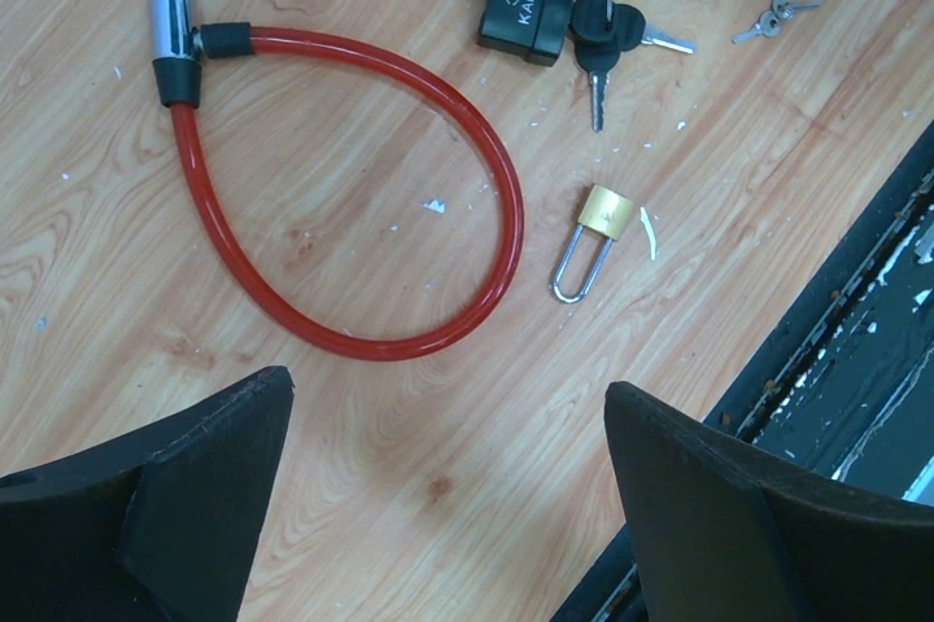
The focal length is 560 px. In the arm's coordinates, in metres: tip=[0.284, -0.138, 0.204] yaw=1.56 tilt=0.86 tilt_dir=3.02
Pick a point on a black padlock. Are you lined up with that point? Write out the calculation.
Black padlock: at (505, 33)
Where the gripper would land if it went straight down: (413, 343)
Error right in the picture ≈ 0.048 m
Error up in the picture ≈ 0.177 m
Picture right, in the arm's axes = (cos(yaw), sin(yaw)) = (cos(1.56), sin(1.56)) = (0.011, 1.000)
Picture up, in the arm's axes = (-sin(yaw), cos(yaw)) = (-1.000, 0.011)
Move = error right * picture right + error up * picture up = 0.048 * (0.011, 1.000) + 0.177 * (-1.000, 0.011) = (-0.176, 0.050) m
Goal = tip + move = (0.284, -0.138) + (-0.176, 0.050) = (0.108, -0.088) m
Length of the move = sqrt((-0.176)^2 + 0.050^2) = 0.183 m
Lined up (within 0.02 m)? 0.183 >= 0.02, so no
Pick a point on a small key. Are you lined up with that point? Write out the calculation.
Small key: at (749, 33)
Where the gripper would land if it went straight down: (413, 343)
Error right in the picture ≈ 0.214 m
Error up in the picture ≈ 0.201 m
Picture right, in the arm's axes = (cos(yaw), sin(yaw)) = (cos(1.56), sin(1.56)) = (0.011, 1.000)
Picture up, in the arm's axes = (-sin(yaw), cos(yaw)) = (-1.000, 0.011)
Move = error right * picture right + error up * picture up = 0.214 * (0.011, 1.000) + 0.201 * (-1.000, 0.011) = (-0.199, 0.216) m
Goal = tip + move = (0.284, -0.138) + (-0.199, 0.216) = (0.085, 0.078) m
Length of the move = sqrt((-0.199)^2 + 0.216^2) = 0.294 m
Lined up (within 0.02 m)? 0.294 >= 0.02, so no
